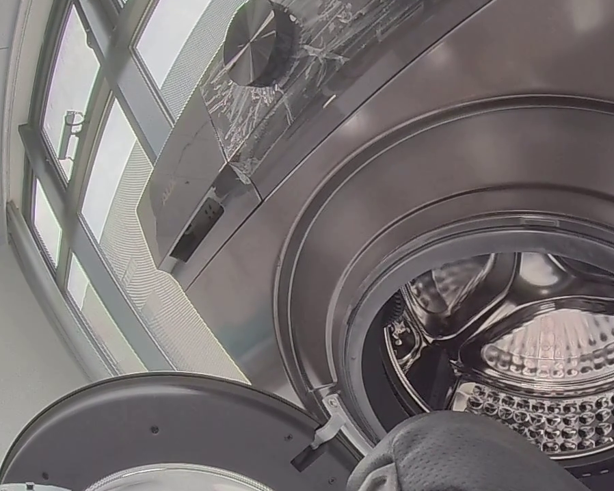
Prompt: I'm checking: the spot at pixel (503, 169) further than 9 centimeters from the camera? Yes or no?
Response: Yes.

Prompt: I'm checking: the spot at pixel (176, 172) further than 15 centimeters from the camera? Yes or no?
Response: Yes.

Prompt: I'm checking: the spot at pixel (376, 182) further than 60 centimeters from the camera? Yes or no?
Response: No.

